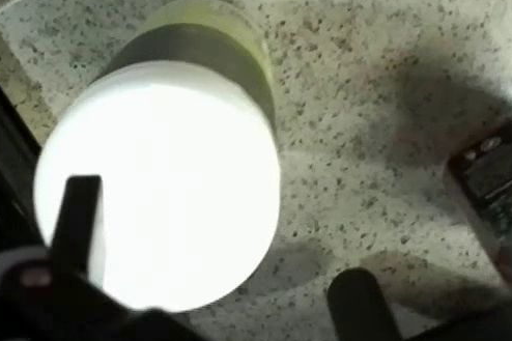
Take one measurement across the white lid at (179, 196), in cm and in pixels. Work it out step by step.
Actual size ~ 8.3 cm
Edges: (77, 101), (255, 267)
Size in pixels = sqrt((255 - 77)**2 + (267 - 101)**2) = 243 px
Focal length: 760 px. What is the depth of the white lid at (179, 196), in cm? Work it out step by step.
Distance from the camera = focal length * actual size / size in pixels = 760 * 8.3 / 243 = 26.0 cm
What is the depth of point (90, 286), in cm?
11.4
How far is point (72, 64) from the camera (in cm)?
46.2
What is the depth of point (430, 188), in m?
0.464
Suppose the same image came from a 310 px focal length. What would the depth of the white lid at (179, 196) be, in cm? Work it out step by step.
Distance from the camera = focal length * actual size / size in pixels = 310 * 8.3 / 243 = 10.6 cm
